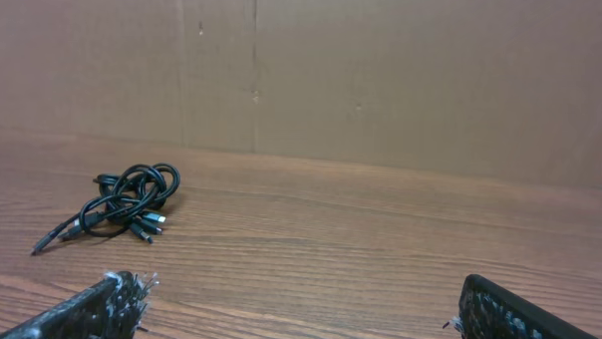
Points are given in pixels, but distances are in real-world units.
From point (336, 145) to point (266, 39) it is 23 centimeters.
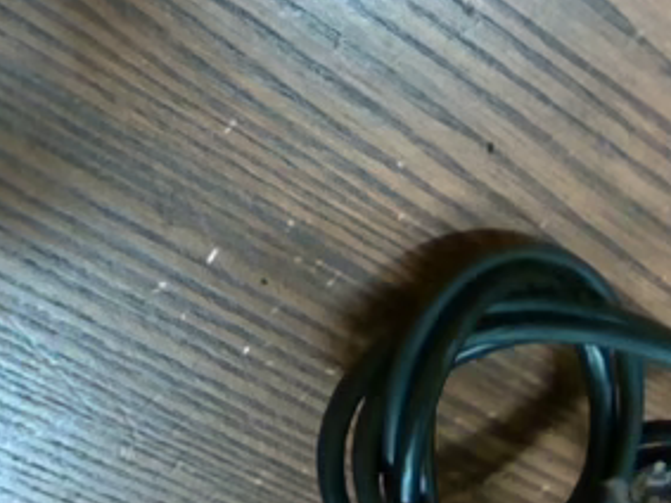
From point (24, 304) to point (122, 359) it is 2 centimeters.
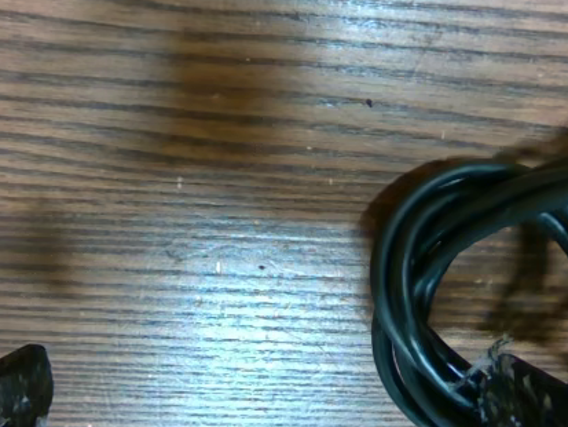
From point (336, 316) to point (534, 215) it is 5 centimeters.
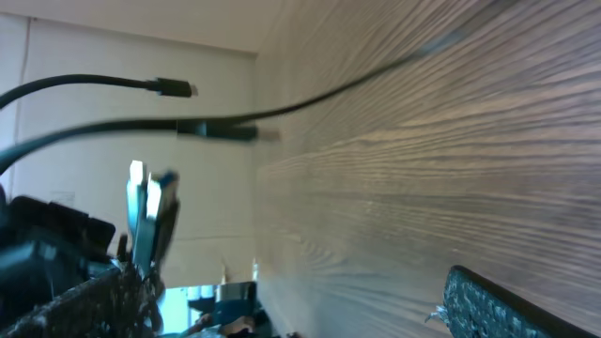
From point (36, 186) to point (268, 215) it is 65 centimeters.
